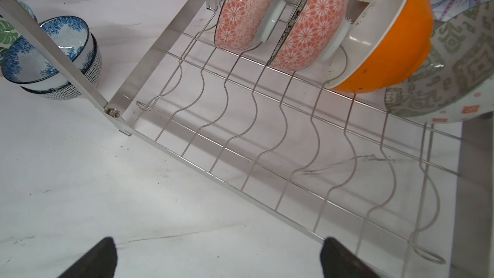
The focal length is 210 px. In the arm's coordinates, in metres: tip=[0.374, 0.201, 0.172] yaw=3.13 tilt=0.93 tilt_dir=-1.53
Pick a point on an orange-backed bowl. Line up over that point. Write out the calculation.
Orange-backed bowl: at (386, 45)
Where the gripper would land: (228, 247)
Error right in the image: about 0.145 m
Error up in the image: about 0.149 m
Image right, in the arm's axes = (cos(yaw), sin(yaw)) = (cos(3.13), sin(3.13)) = (-1.000, 0.012)
Image up, in the arm's axes = (-sin(yaw), cos(yaw)) = (-0.012, -1.000)
Move = error right * image right + error up * image up = 0.145 * (-1.000, 0.012) + 0.149 * (-0.012, -1.000) = (-0.147, -0.147) m
Goal = tip + move = (0.374, 0.201) + (-0.147, -0.147) = (0.227, 0.054) m
Distance to move = sqrt((-0.147)^2 + (-0.147)^2) = 0.208 m
Already lined up (within 0.02 m)? 0.208 >= 0.02, so no
